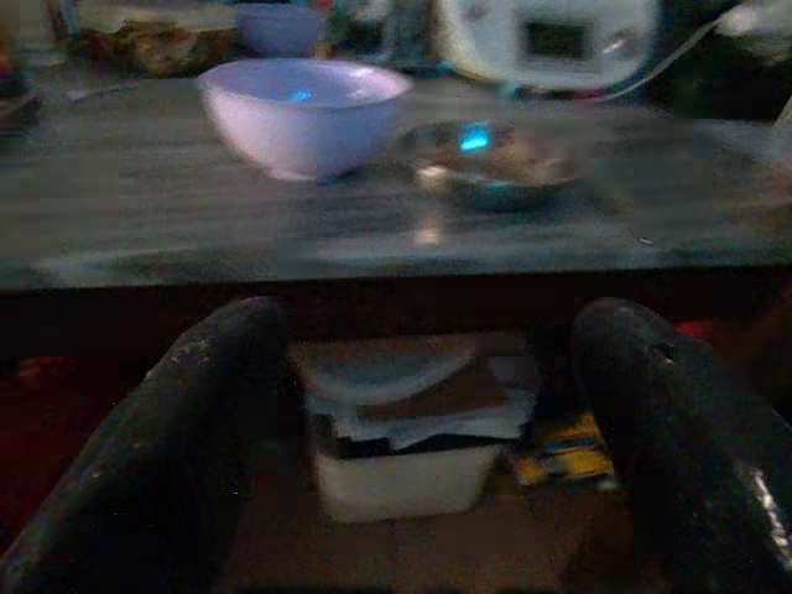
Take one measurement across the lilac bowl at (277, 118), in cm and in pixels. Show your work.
Actual span ≈ 12.4 cm
Opposite edges: (210, 115), (398, 124)
Apparent span = √((398 - 210)² + (124 - 115)²) = 188 px
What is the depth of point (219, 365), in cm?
7.1
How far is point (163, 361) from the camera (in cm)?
7.3
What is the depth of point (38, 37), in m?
0.558
